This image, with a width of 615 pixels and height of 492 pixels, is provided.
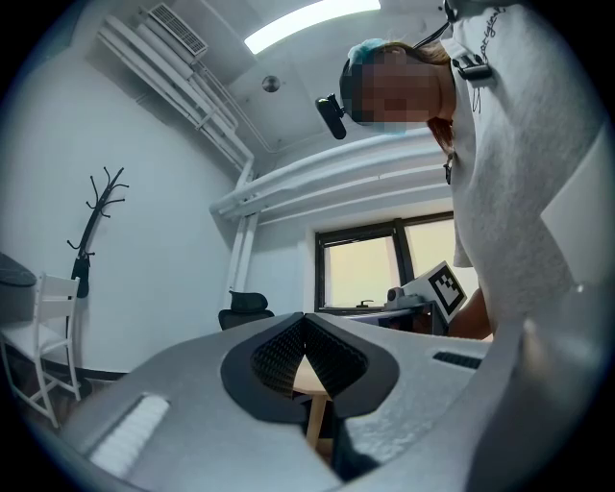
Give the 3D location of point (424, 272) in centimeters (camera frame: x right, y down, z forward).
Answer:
(111.7, 30.1, 112.8)

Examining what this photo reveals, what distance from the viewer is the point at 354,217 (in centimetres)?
138.7

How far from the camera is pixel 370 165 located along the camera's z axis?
1.037 metres

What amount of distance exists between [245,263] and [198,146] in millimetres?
1693

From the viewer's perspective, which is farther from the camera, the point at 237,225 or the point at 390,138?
the point at 237,225

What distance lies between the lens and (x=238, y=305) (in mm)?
901

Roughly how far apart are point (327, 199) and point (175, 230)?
5.363 ft

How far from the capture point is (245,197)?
4.736ft

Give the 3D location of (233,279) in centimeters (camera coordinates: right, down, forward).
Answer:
(-73.5, 40.4, 140.4)

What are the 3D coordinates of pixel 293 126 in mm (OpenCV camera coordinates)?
(-166, -1690, 1839)

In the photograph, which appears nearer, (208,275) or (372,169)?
(372,169)

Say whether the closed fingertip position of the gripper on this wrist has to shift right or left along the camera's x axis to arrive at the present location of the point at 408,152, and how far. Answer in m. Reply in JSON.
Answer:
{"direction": "right", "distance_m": 0.807}

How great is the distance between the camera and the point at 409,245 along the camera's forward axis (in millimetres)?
1278

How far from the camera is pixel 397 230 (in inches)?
51.36

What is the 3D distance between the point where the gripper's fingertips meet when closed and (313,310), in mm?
1413

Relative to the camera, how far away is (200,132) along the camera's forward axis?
4.890 ft

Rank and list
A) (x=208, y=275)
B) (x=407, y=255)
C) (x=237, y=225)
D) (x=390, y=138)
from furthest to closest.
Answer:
(x=237, y=225) > (x=208, y=275) > (x=407, y=255) > (x=390, y=138)

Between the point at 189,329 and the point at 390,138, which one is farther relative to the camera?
the point at 189,329

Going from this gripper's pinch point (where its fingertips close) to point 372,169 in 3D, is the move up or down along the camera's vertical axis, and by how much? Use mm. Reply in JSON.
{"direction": "up", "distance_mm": 624}

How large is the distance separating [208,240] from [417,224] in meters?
2.360

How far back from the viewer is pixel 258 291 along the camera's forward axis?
1.493m

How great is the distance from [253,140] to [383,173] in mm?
1956

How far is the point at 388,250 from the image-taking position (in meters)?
1.356

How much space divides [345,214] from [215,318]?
1.873 meters

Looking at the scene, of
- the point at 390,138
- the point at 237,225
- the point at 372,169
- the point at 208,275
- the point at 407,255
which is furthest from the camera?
the point at 237,225

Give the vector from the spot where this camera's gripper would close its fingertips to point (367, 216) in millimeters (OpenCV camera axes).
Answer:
(603, -284, 1240)

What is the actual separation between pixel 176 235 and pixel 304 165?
1.443 meters
